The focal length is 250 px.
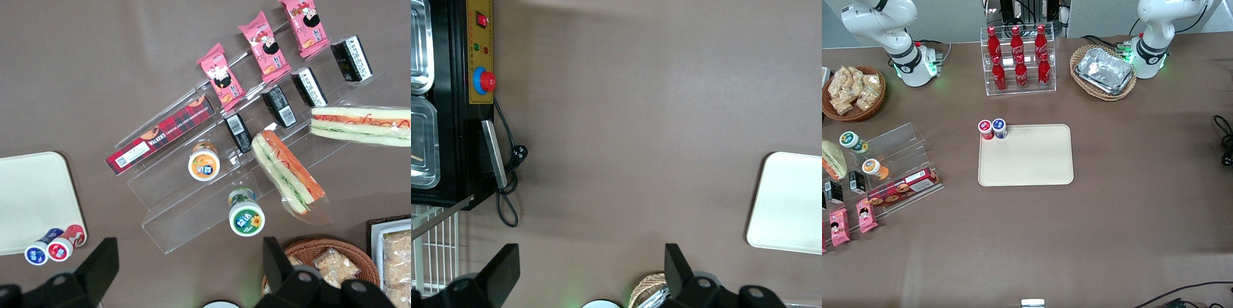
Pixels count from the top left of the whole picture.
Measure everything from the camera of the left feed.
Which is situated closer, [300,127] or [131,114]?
[300,127]

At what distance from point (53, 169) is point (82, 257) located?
0.259m

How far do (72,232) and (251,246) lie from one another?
46.9 cm

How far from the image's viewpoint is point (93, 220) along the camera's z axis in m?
0.654

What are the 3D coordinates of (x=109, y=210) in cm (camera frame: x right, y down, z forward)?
(-25.9, 14.6, 64.5)

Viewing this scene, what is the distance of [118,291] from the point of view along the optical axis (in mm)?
709

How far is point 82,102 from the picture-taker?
0.579 meters

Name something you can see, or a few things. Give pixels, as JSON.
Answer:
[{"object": "clear display stand", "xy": [212, 205]}]

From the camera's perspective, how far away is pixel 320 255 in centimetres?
62.2

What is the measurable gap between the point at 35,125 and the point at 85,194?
203mm

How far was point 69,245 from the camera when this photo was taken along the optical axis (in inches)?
23.31

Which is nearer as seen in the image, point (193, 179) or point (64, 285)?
point (64, 285)

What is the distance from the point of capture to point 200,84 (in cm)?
56.0

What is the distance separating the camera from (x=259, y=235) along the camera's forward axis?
0.652 m

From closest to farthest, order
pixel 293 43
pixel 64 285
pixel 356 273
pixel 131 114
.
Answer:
1. pixel 64 285
2. pixel 293 43
3. pixel 131 114
4. pixel 356 273

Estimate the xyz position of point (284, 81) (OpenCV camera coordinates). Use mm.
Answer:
(157, -151, 511)

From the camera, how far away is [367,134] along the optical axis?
36.2cm

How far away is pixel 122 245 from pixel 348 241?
23.84 inches
